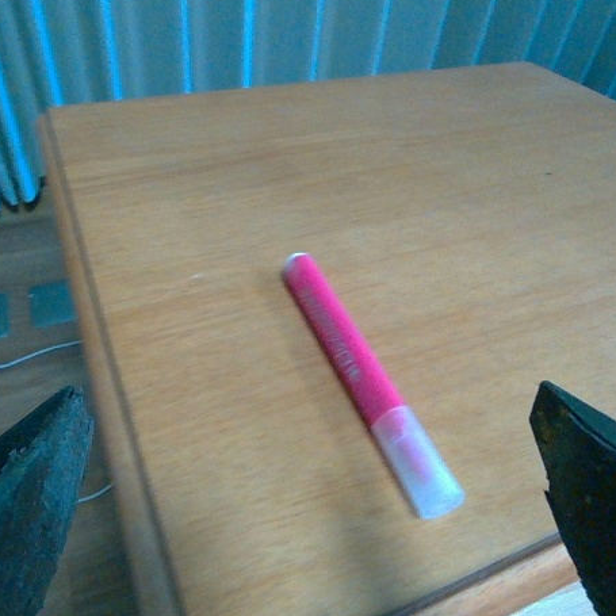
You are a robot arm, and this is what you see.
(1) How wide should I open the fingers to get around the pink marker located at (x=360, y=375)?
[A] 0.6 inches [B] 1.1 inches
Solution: A
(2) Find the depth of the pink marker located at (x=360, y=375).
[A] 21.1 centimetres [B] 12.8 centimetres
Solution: A
